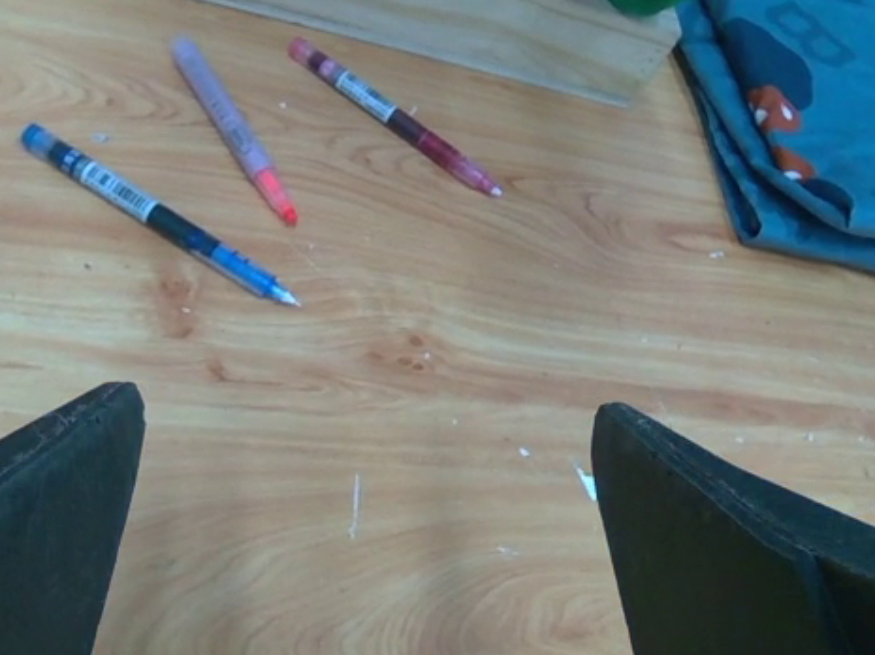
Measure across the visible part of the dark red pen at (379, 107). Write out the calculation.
Real span: about 12.0 cm
Edge pixels: (291, 42), (499, 195)
Span in the image = sqrt((499 - 291)^2 + (195 - 42)^2) = 258 px
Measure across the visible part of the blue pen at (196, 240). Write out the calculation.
Real span: about 12.2 cm
Edge pixels: (24, 131), (299, 306)
Span in the image = sqrt((299 - 24)^2 + (306 - 131)^2) = 326 px
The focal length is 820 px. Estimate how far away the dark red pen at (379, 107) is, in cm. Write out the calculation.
Depth = focal length * real span / span in the image = 820 * 12.0 / 258 = 38.1 cm
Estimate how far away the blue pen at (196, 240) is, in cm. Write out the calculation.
Depth = focal length * real span / span in the image = 820 * 12.2 / 326 = 30.7 cm
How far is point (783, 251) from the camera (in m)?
0.406
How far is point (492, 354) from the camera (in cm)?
32.2
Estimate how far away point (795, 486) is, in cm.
33.4
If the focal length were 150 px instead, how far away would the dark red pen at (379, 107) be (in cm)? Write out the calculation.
Depth = focal length * real span / span in the image = 150 * 12.0 / 258 = 7.0 cm
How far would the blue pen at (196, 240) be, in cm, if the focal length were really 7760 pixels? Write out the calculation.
Depth = focal length * real span / span in the image = 7760 * 12.2 / 326 = 290.4 cm
